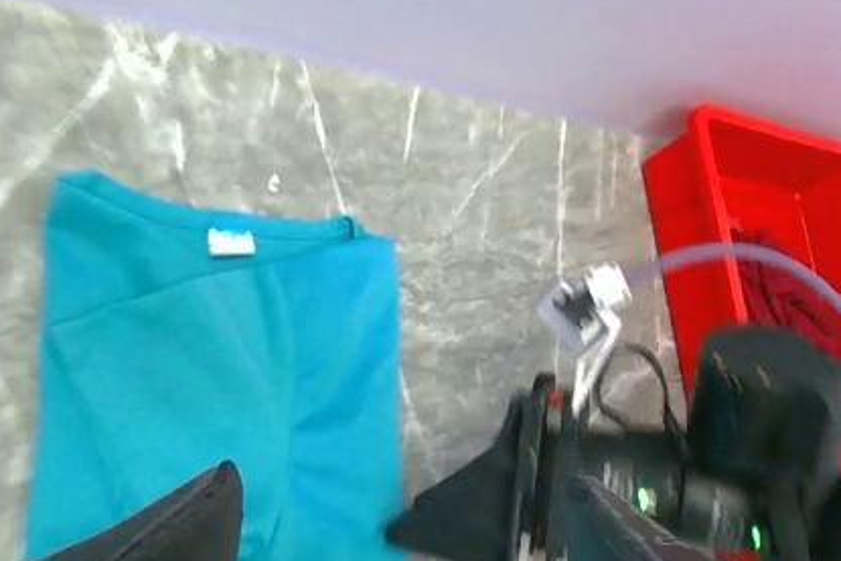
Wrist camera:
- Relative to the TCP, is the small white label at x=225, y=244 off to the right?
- no
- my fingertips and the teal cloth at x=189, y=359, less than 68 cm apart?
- yes
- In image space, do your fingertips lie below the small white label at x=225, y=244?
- yes
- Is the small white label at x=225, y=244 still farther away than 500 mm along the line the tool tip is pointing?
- no
